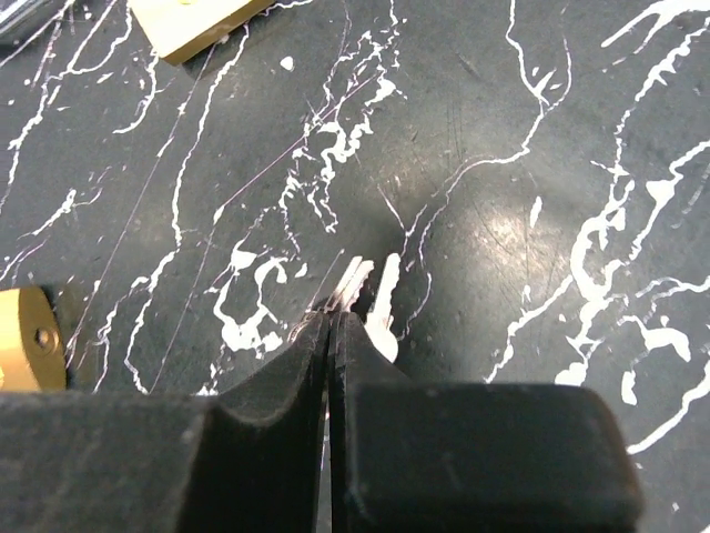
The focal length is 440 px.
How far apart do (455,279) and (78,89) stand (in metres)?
0.165

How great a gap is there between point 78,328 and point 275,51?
0.459ft

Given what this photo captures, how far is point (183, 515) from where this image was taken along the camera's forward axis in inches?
1.31

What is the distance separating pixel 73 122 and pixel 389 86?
128 mm

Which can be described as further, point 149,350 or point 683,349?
point 149,350

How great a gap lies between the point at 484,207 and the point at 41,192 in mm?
178

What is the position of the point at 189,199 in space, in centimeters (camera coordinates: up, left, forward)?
(2.8, 6.5, 16.9)

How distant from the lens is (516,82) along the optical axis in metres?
0.145

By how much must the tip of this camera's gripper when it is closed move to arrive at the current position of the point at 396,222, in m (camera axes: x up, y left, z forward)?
(0.034, -0.023, 0.007)

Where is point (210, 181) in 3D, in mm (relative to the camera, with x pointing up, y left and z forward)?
(34, 56, 167)

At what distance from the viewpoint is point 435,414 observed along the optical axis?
0.033 metres

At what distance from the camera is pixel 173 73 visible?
165 mm

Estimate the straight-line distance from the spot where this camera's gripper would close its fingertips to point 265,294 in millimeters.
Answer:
34

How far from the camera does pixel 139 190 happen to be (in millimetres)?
172

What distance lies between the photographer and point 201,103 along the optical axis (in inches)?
6.46

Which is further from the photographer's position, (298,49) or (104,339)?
(104,339)

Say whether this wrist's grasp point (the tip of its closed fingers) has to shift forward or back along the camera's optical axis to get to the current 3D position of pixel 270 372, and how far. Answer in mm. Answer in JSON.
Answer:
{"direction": "back", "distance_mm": 57}

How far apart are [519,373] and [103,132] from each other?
184 millimetres

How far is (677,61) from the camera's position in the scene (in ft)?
0.446

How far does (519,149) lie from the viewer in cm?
14.7

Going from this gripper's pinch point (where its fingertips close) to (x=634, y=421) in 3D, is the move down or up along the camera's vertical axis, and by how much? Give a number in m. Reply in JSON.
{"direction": "down", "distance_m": 0.036}

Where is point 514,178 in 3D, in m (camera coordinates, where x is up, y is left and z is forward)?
(0.031, -0.054, 0.148)

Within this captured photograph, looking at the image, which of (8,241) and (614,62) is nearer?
(614,62)

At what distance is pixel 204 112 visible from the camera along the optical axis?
0.539ft
